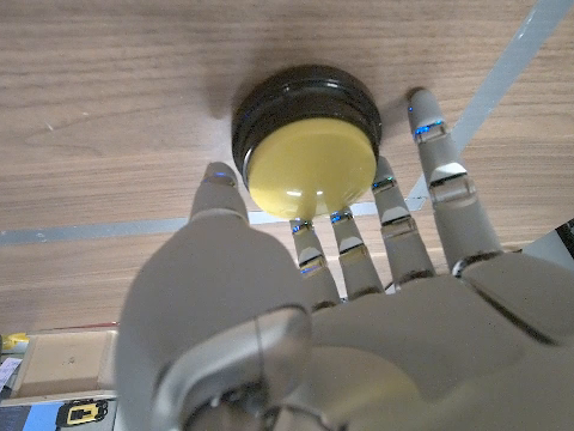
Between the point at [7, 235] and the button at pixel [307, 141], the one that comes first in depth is the button at pixel [307, 141].
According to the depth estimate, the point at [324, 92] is 11.8 cm from the camera.
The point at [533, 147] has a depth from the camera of 18.8 cm.
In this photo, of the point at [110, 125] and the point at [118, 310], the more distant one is the point at [118, 310].
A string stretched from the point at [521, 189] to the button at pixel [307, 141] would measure 23.3 cm.
